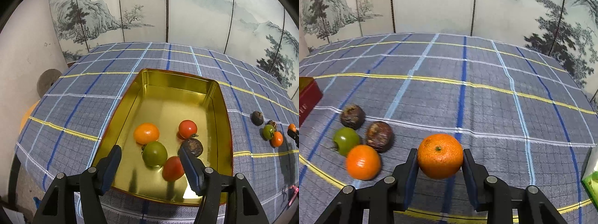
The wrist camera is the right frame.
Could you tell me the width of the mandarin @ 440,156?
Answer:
Approximately 4 cm.
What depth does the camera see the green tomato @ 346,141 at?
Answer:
Approximately 14 cm.
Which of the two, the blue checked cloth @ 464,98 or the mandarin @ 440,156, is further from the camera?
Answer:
The blue checked cloth.
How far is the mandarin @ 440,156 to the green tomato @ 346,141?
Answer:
Approximately 12 cm.
